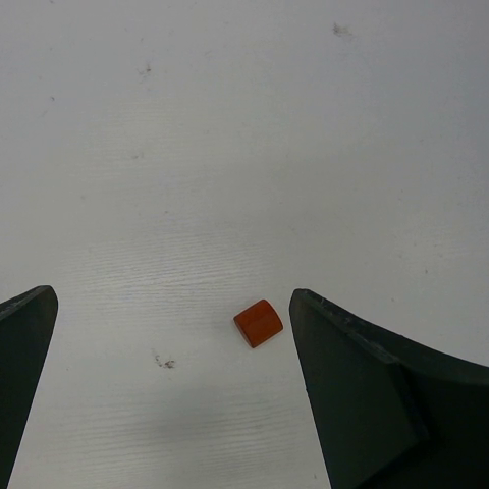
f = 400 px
The real-world width of the small red-orange block is close to 1.2 inches.
From the lens, the small red-orange block is about 12.3 inches away.
